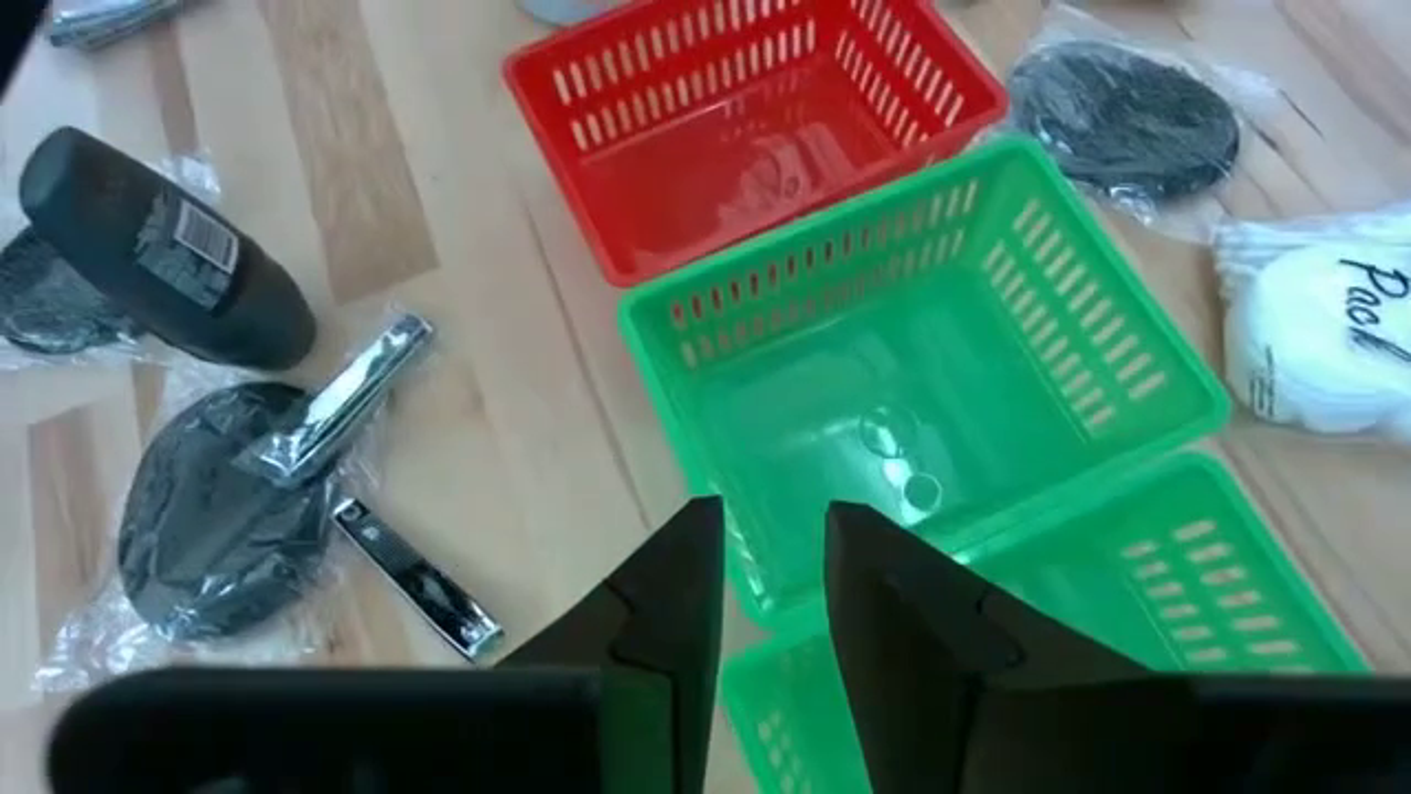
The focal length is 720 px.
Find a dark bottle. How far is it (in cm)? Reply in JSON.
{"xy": [144, 241], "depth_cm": 21.3}
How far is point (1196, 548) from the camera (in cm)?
21.3
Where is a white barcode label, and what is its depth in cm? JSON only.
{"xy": [203, 232], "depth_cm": 22.9}
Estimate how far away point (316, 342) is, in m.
0.294
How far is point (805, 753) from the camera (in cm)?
23.0
